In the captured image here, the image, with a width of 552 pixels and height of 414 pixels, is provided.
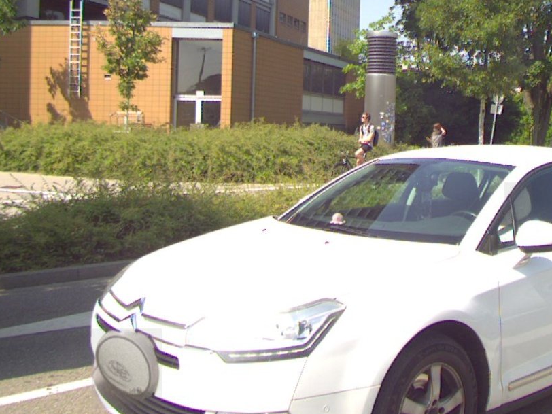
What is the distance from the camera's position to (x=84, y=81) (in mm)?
26882

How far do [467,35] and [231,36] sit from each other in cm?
1384

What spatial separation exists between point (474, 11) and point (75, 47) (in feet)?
60.9

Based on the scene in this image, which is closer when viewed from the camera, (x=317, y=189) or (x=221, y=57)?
(x=317, y=189)

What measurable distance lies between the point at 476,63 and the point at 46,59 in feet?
64.2

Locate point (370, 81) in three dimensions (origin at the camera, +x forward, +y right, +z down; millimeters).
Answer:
(19887, 2864, -3596)

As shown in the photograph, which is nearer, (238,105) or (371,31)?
(371,31)

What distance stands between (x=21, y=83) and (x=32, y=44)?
1587mm

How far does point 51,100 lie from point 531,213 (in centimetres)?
2598

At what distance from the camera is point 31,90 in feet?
90.6

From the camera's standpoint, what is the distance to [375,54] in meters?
19.7

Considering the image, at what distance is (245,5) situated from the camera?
5159 cm

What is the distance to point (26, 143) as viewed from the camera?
19.5 metres

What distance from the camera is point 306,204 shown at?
452cm

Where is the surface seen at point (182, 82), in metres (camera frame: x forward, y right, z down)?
(26.73, -3.69, -4.76)

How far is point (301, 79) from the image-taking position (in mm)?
30314

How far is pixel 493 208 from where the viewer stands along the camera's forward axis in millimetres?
3423

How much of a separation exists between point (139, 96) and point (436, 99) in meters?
24.1

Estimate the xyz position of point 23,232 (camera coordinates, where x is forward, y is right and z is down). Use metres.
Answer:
(7.69, -2.78, 0.26)

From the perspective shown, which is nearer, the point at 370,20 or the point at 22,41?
the point at 370,20

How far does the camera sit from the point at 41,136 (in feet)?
63.0

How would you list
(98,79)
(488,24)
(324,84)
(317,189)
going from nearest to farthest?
(317,189)
(488,24)
(98,79)
(324,84)

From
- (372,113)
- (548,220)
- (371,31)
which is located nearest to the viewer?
(548,220)
